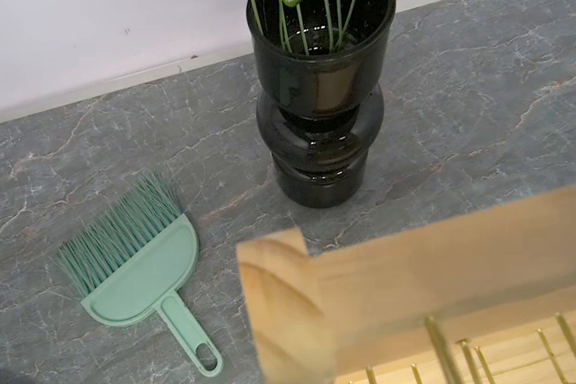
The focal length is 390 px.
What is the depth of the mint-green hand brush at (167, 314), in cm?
37.8
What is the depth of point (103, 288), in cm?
36.6
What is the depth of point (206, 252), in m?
0.378
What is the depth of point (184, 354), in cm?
34.0
